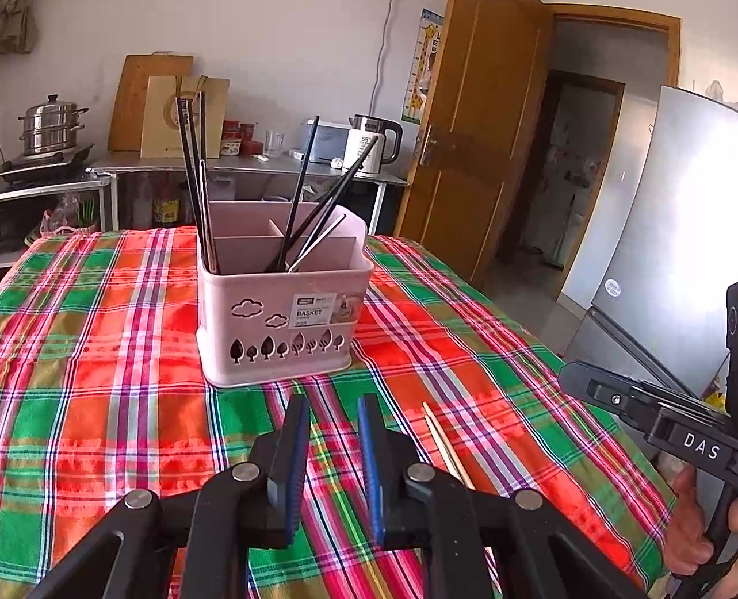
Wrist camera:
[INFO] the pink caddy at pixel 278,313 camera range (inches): 11.0
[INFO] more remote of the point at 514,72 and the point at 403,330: point at 514,72
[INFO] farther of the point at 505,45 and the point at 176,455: point at 505,45
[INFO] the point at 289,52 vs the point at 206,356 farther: point at 289,52
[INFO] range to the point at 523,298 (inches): 102.4
